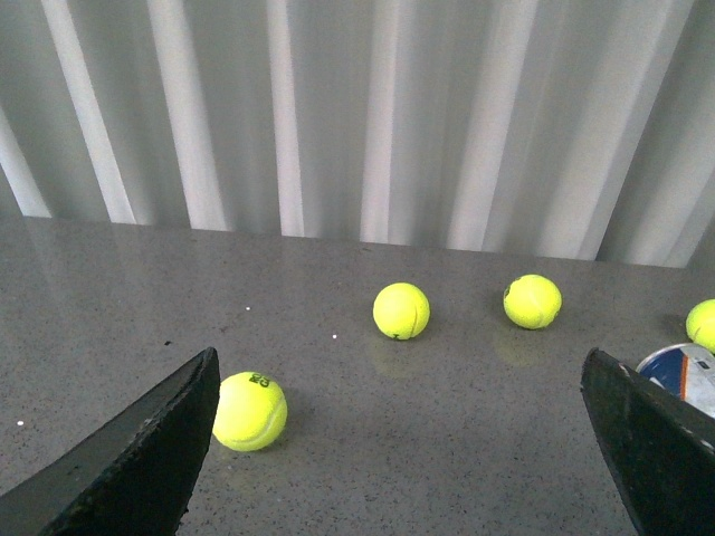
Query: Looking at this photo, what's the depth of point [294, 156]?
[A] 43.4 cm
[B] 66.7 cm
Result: [B] 66.7 cm
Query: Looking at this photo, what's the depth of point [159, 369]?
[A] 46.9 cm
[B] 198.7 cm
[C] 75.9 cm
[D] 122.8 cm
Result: [A] 46.9 cm
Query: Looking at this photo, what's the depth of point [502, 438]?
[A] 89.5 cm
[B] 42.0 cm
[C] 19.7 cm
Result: [B] 42.0 cm
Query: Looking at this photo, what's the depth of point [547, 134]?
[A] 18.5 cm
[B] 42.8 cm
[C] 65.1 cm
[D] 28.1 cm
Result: [C] 65.1 cm
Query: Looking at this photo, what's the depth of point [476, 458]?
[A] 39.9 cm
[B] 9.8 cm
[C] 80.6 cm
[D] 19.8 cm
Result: [A] 39.9 cm
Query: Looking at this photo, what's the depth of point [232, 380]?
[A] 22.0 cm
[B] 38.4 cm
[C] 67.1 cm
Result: [B] 38.4 cm
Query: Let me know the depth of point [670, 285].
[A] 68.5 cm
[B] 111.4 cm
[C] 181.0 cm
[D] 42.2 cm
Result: [A] 68.5 cm
